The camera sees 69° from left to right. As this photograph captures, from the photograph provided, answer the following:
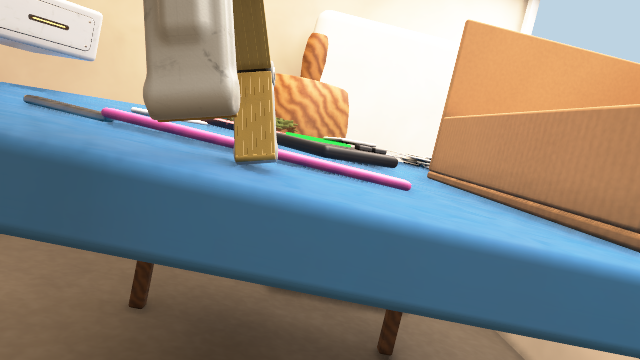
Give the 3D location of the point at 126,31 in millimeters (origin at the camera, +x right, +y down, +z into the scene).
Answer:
(-1020, -783, 2479)

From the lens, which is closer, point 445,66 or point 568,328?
point 568,328

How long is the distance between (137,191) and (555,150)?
14.51 inches

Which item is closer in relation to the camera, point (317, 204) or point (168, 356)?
point (317, 204)

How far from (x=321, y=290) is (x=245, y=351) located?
150.6 centimetres

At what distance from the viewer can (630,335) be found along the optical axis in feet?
0.745

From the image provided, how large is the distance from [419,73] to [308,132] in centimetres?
101.9

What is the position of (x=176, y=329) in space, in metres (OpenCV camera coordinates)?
(-0.502, 0.523, 1.644)

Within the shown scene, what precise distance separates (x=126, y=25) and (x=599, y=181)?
2.581m

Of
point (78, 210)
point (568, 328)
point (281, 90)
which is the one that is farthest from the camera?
point (281, 90)

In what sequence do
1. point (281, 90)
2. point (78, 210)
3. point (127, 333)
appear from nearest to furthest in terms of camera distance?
point (78, 210) → point (281, 90) → point (127, 333)

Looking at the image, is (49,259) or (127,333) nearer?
(127,333)

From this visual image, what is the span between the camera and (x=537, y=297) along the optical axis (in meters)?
0.221

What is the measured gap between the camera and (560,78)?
76.1 cm

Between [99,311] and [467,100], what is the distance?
147.0 cm

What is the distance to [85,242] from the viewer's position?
20.4cm

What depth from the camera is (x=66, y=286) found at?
1785mm

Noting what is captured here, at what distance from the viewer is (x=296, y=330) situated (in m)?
1.861

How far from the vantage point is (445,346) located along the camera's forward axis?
80.54 inches

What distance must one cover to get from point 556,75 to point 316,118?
73.4cm

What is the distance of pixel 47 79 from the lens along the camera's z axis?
247.7 centimetres

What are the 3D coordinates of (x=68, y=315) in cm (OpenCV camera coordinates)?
(-84.0, 45.2, 157.0)

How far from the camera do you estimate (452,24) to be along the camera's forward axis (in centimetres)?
259.7
